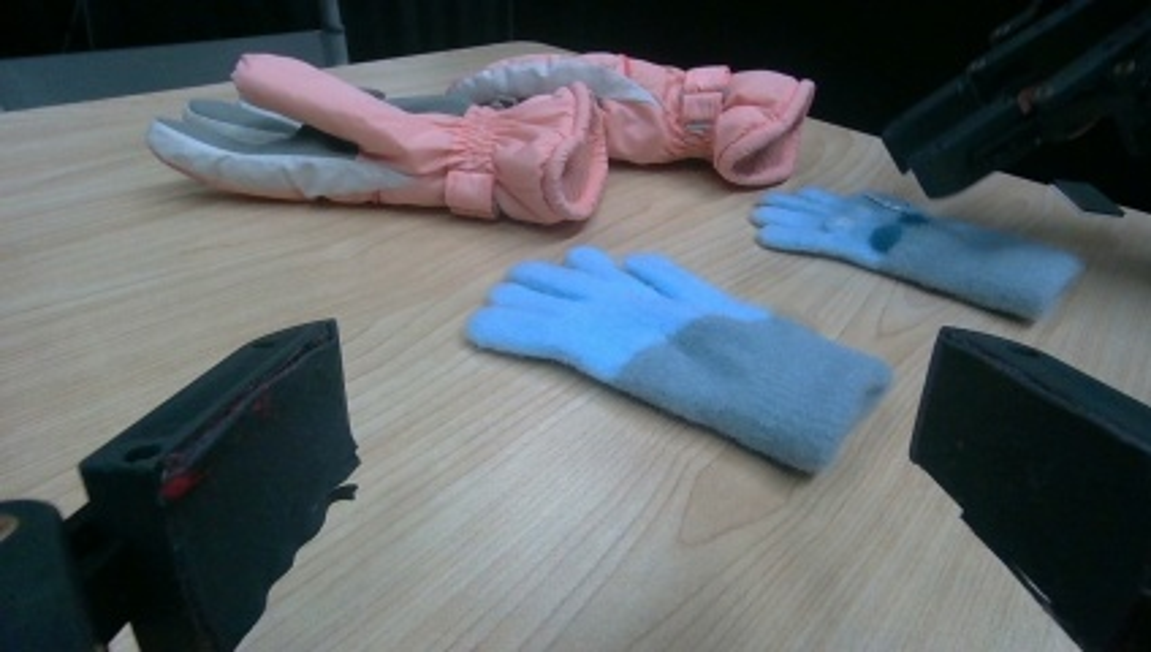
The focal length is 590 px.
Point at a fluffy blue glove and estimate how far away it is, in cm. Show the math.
Pixel: (628, 319)
Edges: (506, 277), (864, 414)
Size in pixels = √((864 - 506)² + (414 - 277)²) = 383 px
Real size ≈ 13.3 cm
Distance from the camera = focal length · real size / size in pixels = 590 · 13.3 / 383 = 20.5 cm
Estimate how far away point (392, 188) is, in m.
0.269
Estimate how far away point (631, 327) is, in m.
0.197
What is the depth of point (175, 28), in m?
1.456
